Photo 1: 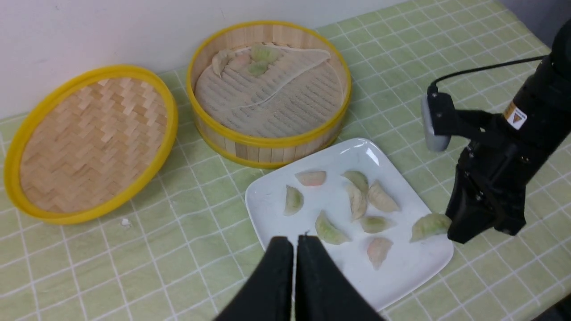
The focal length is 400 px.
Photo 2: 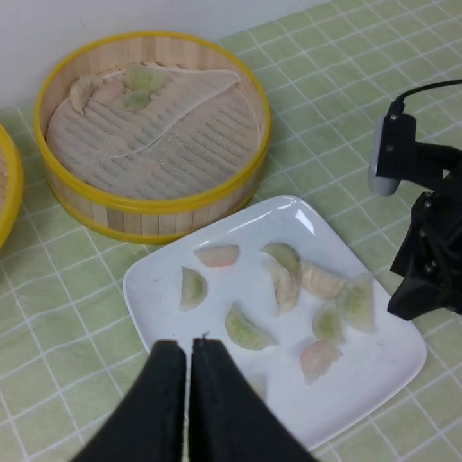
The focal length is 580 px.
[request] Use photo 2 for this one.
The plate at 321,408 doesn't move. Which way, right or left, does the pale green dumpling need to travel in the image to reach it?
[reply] right
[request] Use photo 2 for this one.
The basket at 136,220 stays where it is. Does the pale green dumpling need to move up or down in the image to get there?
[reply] up
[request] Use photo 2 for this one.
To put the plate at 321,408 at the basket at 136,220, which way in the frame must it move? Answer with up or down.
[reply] up
